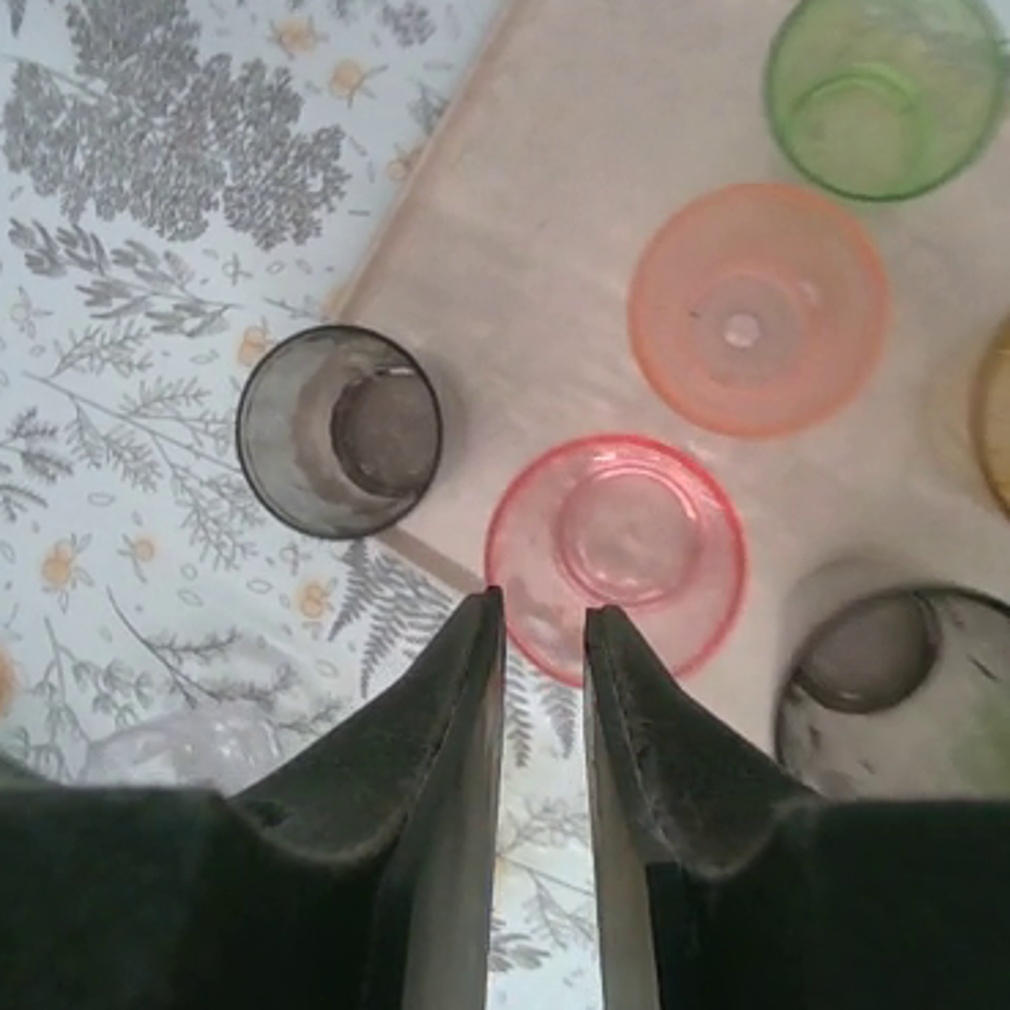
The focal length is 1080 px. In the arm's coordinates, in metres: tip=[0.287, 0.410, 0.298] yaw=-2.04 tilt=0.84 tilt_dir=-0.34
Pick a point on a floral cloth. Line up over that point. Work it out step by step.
Floral cloth: pixel (67, 113)
Spot straight below the gripper: (657, 504)
Offset right in the picture ≈ -0.252 m
Offset up in the picture ≈ 0.165 m
Picture right, in the arm's axes = (cos(yaw), sin(yaw)) = (cos(-2.04), sin(-2.04)) = (-0.452, -0.892)
Picture up, in the arm's axes = (-sin(yaw), cos(yaw)) = (0.892, -0.452)
Move = offset right × picture right + offset up × picture up = -0.252 × (-0.452, -0.892) + 0.165 × (0.892, -0.452) = (0.261, 0.150) m
New position = tip + move = (0.287, 0.410) + (0.261, 0.150) = (0.548, 0.560) m
Length of the move = √(0.261² + 0.150²) = 0.301 m
Already lined up (within 0.02 m)? 0.301 ≥ 0.02, so no
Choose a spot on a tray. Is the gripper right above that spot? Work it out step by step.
Tray: pixel (609, 105)
Spot straight below the gripper: (657, 504)
Offset right in the picture ≈ -0.019 m
Offset up in the picture ≈ 0.157 m
Picture right, in the arm's axes = (cos(yaw), sin(yaw)) = (cos(-2.04), sin(-2.04)) = (-0.452, -0.892)
Picture up, in the arm's axes = (-sin(yaw), cos(yaw)) = (0.892, -0.452)
Move = offset right × picture right + offset up × picture up = -0.019 × (-0.452, -0.892) + 0.157 × (0.892, -0.452) = (0.149, -0.054) m
New position = tip + move = (0.287, 0.410) + (0.149, -0.054) = (0.436, 0.356) m
Length of the move = √(0.149² + (-0.054)²) = 0.158 m
Lined up (within 0.02 m)? 0.158 ≥ 0.02, so no
